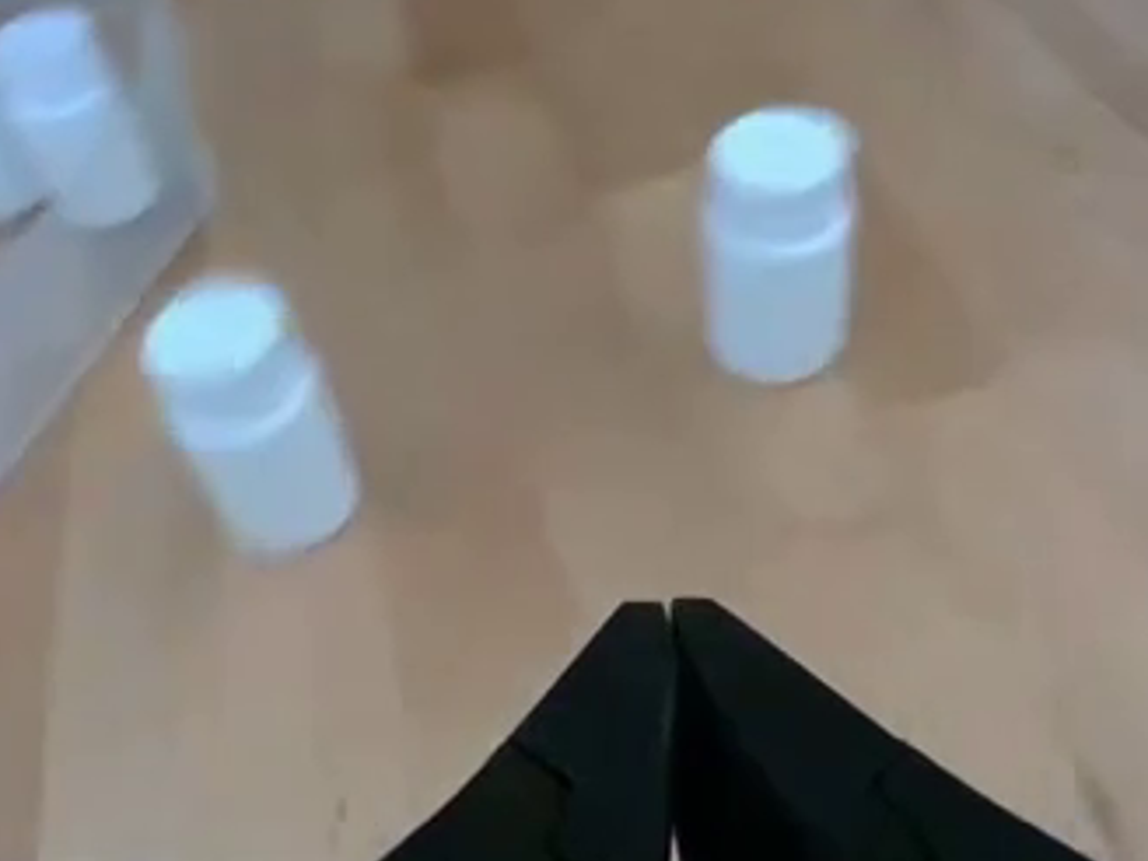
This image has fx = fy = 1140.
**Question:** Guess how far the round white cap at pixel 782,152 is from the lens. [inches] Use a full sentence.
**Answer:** From the viewpoint of this photo, the round white cap at pixel 782,152 is 11.6 in away.

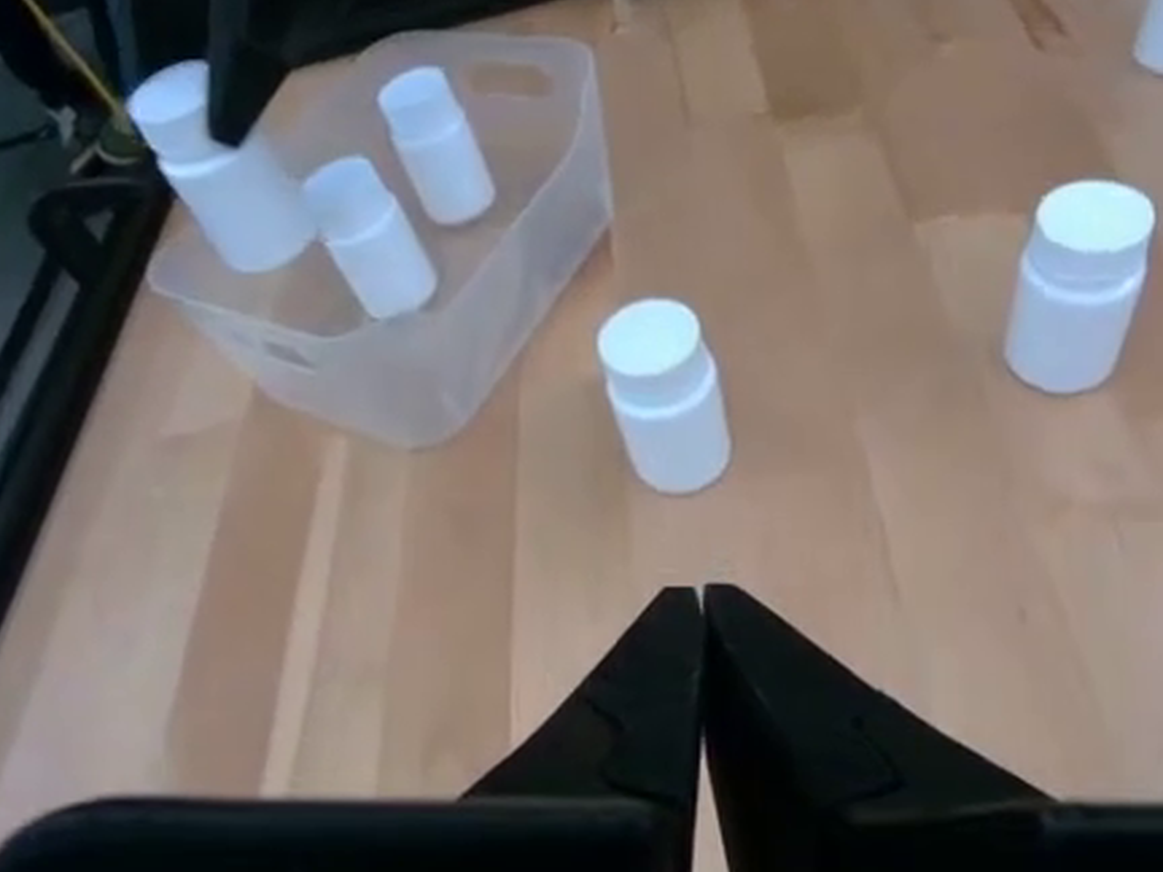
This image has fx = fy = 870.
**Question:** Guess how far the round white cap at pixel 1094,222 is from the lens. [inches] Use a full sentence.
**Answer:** From the viewpoint of this photo, the round white cap at pixel 1094,222 is 11.2 in away.

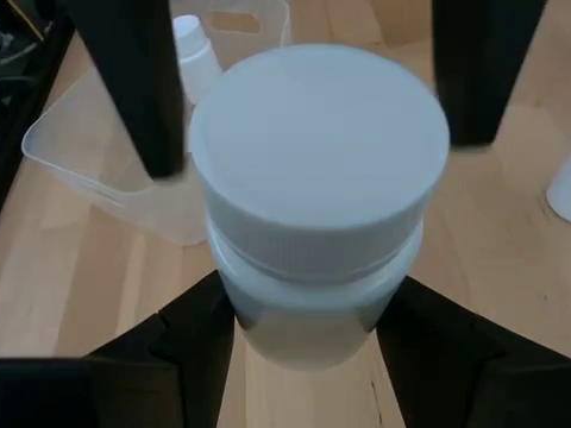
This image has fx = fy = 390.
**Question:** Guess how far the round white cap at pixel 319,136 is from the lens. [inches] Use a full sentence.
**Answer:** From the viewpoint of this photo, the round white cap at pixel 319,136 is 2.3 in away.

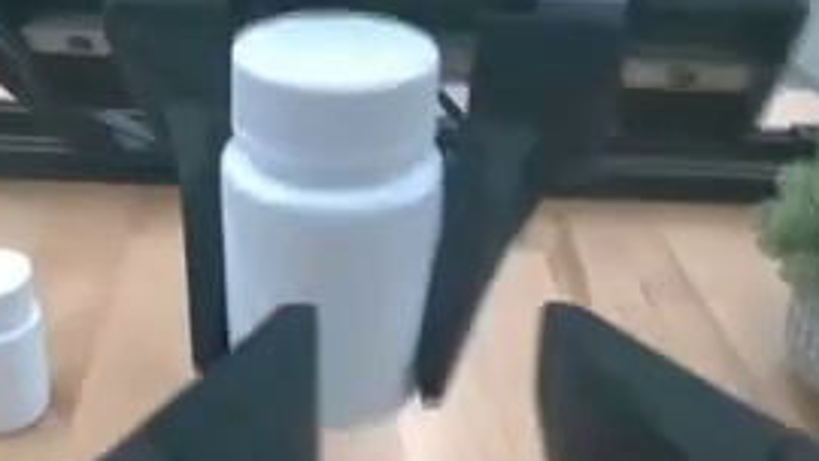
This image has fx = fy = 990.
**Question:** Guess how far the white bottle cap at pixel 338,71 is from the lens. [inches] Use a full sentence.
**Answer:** From the viewpoint of this photo, the white bottle cap at pixel 338,71 is 6.4 in away.

